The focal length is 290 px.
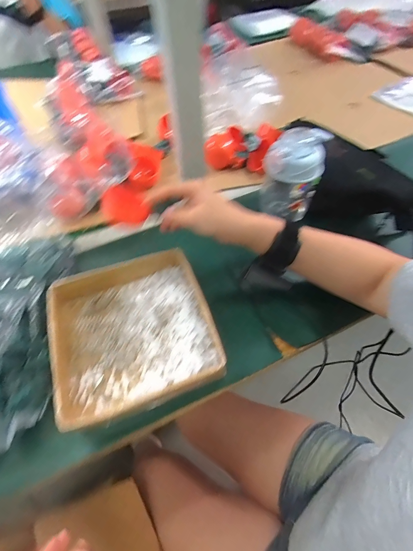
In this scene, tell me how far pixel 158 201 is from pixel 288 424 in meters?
0.442

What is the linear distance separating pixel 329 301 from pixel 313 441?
243 mm

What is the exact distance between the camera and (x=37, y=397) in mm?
336

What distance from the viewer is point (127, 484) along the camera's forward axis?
48.4 centimetres

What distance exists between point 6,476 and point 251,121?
69.8cm

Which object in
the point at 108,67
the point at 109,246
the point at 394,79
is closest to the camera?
the point at 109,246

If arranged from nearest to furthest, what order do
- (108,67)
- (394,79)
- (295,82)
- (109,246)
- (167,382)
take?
1. (167,382)
2. (109,246)
3. (108,67)
4. (394,79)
5. (295,82)

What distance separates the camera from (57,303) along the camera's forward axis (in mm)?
383

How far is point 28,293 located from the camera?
1.293ft

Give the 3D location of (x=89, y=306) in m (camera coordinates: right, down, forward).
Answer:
(-0.159, 0.043, 0.388)

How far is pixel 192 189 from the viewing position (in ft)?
1.190

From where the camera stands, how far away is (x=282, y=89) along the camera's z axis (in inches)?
42.36

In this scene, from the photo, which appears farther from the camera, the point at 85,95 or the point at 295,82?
the point at 295,82

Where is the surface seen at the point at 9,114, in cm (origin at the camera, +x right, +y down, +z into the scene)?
(-40.9, -33.6, 59.3)

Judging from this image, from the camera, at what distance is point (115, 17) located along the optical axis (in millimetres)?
1007

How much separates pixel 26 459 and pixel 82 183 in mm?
406

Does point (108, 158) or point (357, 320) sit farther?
point (108, 158)

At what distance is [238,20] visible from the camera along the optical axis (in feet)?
3.362

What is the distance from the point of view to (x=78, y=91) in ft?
2.467

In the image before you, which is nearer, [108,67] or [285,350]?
[285,350]

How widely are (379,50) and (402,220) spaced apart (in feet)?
2.767

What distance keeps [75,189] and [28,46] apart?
883 mm

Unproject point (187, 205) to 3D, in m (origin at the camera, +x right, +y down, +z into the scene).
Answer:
(-0.025, -0.091, 0.371)
